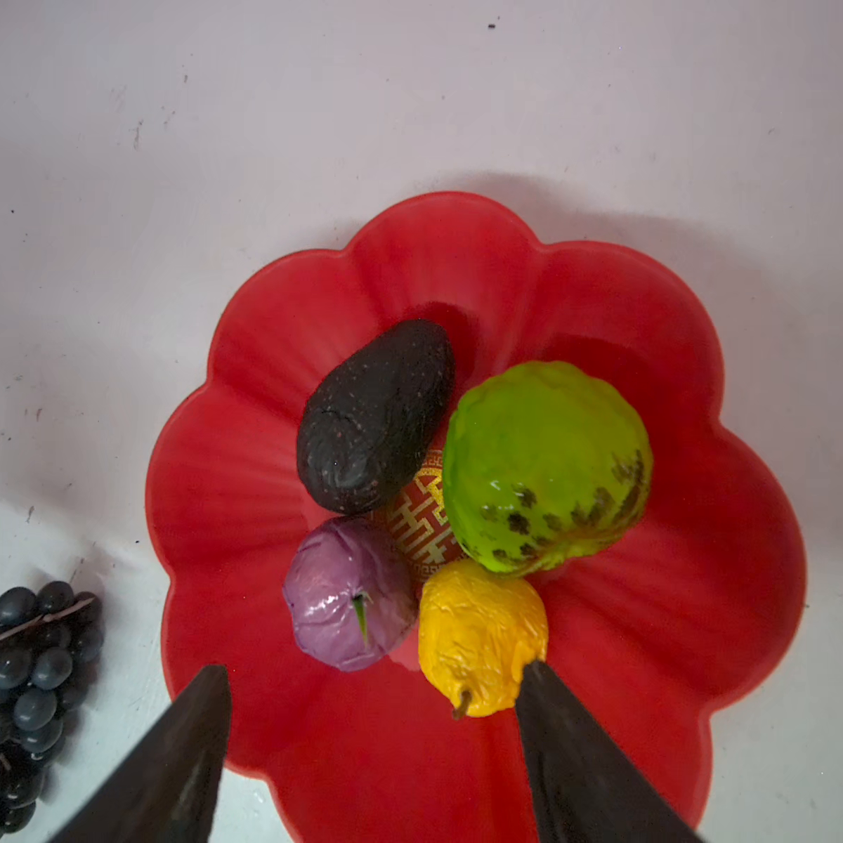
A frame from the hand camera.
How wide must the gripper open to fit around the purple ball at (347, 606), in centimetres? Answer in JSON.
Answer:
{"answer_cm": 5.4}
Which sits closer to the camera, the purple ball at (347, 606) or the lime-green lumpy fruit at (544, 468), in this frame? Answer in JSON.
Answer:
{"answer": "lime-green lumpy fruit"}
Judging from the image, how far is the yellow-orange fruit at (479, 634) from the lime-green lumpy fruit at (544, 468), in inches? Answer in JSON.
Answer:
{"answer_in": 2.5}
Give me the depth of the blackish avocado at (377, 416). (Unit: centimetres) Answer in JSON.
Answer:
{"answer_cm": 19.3}
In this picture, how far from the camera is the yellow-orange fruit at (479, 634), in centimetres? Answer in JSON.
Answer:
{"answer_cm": 17.1}
